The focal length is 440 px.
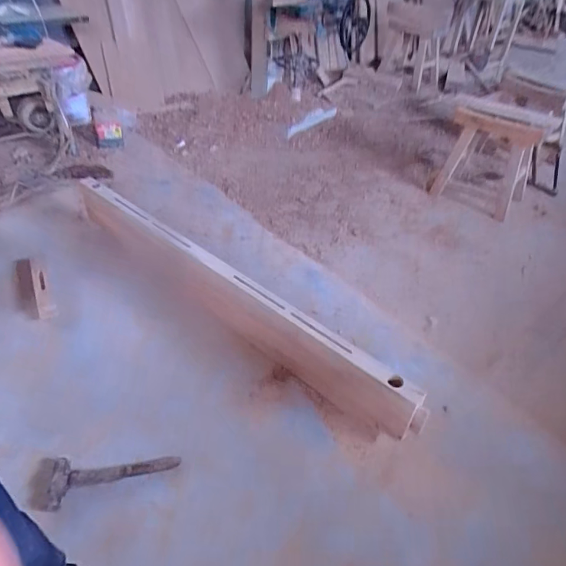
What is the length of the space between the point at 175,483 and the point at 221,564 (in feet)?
0.749

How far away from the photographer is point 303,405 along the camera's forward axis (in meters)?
1.381

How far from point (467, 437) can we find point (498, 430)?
9.7 centimetres

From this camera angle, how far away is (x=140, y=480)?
116.3cm

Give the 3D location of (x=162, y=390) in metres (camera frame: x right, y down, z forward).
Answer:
(-0.393, 0.352, 1.435)

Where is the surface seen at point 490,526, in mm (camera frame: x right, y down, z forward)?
(534, 627, 1129)

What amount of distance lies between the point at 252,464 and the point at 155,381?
457 mm

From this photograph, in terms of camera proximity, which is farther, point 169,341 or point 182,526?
point 169,341

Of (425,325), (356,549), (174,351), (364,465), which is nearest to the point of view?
(356,549)

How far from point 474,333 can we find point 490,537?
3.040 ft

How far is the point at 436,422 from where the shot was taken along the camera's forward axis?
4.355 feet

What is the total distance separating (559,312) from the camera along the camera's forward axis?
193.4 centimetres

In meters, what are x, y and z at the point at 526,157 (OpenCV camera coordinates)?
(1.232, -0.636, 2.225)

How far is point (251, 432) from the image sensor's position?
4.289 ft

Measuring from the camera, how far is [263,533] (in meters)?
1.123

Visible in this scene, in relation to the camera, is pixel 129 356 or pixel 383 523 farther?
pixel 129 356

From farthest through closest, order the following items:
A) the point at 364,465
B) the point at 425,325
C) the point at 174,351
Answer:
the point at 425,325
the point at 174,351
the point at 364,465

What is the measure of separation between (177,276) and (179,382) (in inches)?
17.79

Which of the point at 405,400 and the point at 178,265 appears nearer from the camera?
the point at 405,400

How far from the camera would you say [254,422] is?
4.367 feet

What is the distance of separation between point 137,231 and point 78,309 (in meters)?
0.402

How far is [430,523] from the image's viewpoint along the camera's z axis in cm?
113.8

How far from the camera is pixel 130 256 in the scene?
1.901 metres
